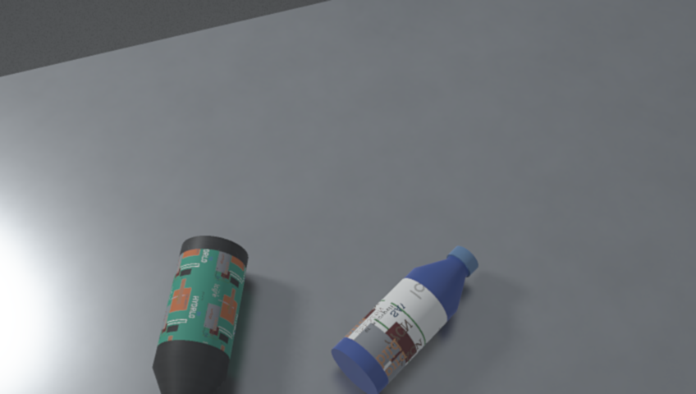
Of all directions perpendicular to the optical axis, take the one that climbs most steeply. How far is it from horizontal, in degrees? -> 34°
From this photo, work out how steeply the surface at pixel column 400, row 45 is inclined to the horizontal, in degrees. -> 0°
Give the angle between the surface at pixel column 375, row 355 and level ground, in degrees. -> 21°
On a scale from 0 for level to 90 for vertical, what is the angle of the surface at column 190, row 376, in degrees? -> 35°
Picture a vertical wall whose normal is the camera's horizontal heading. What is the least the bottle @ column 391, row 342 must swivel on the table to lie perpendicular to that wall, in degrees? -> 45°
